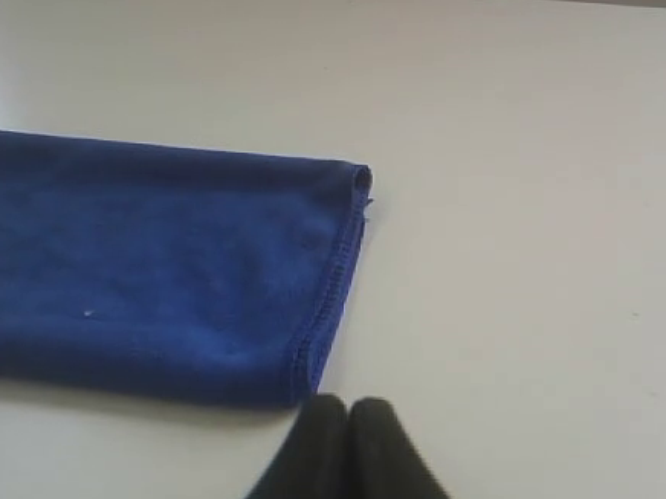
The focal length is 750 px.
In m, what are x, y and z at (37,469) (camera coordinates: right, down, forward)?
(-0.115, 0.086, 0.297)

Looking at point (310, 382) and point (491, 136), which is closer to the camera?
point (310, 382)

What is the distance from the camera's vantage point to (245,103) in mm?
527

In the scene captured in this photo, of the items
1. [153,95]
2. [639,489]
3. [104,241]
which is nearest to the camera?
[639,489]

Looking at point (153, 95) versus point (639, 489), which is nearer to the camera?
point (639, 489)

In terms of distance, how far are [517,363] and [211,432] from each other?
0.433 ft

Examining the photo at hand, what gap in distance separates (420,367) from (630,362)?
89 millimetres

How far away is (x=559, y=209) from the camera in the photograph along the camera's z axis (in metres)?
0.408

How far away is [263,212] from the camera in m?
0.404

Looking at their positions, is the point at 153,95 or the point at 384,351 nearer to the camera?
the point at 384,351

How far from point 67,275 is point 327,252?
128 millimetres

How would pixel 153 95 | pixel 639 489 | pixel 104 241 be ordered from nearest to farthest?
1. pixel 639 489
2. pixel 104 241
3. pixel 153 95

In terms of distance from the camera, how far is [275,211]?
0.404 m

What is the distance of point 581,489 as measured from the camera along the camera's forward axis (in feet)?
0.898

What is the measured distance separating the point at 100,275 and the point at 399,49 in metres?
0.315

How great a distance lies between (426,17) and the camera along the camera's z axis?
0.627m

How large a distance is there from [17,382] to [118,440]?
61 mm

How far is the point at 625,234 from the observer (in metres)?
0.387

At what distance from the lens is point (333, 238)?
385mm

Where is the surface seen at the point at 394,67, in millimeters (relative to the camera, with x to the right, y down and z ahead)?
(46, -135, 558)

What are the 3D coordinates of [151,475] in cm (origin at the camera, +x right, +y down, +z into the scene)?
(-6.9, 8.7, 29.1)

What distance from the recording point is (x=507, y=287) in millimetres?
362

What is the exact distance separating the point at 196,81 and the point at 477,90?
20.4 centimetres
